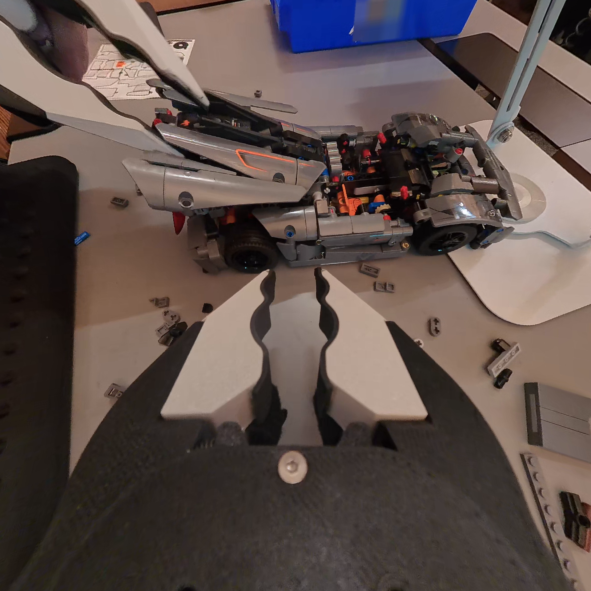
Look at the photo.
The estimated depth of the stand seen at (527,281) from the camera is 8.2 inches.
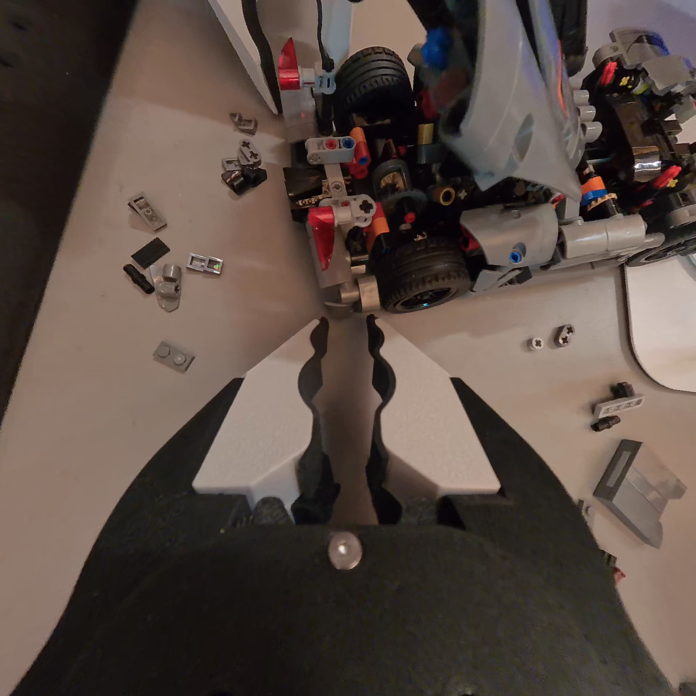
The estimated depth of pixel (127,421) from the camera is 5.2 inches.
